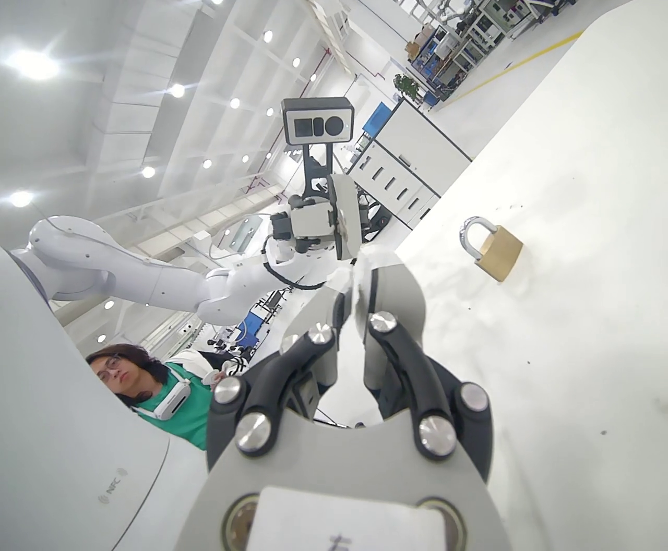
farther from camera: pixel (449,331) or pixel (472,147)? Answer: pixel (472,147)
How far does the padlock at (493,250) lie from the point of view of this shot? Answer: ~0.2 metres
Where along the depth axis is pixel (200,245), counting from the camera? Answer: ~5.2 metres
For the log: distance between the padlock at (493,250) and pixel (592,75)? Answer: ~0.3 metres
Answer this for the image: pixel (132,321) closer to the camera than pixel (592,75)? Answer: nope
